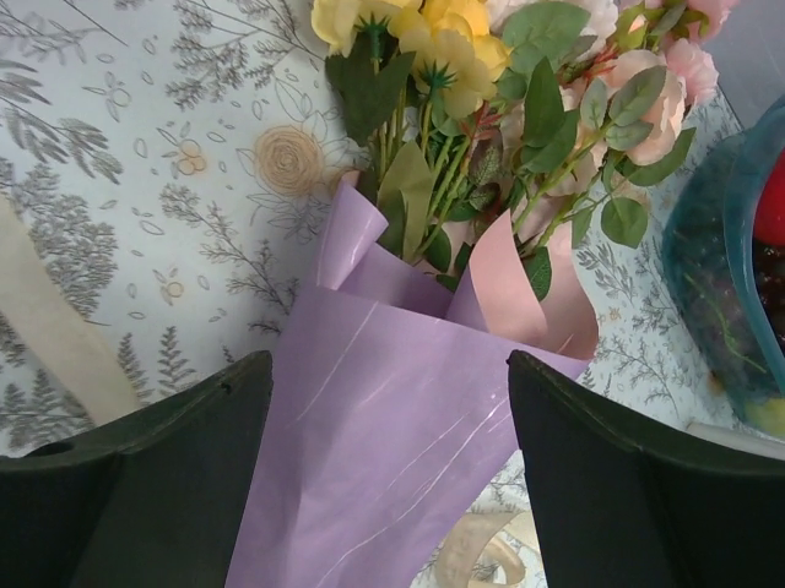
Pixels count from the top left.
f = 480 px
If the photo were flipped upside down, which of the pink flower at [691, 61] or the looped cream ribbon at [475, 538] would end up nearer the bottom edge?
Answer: the pink flower
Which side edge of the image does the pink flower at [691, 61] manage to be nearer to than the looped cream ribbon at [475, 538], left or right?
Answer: right
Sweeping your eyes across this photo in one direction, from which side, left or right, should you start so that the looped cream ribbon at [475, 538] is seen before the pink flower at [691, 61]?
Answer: left
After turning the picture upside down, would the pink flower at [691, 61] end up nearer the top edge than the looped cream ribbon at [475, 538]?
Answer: no
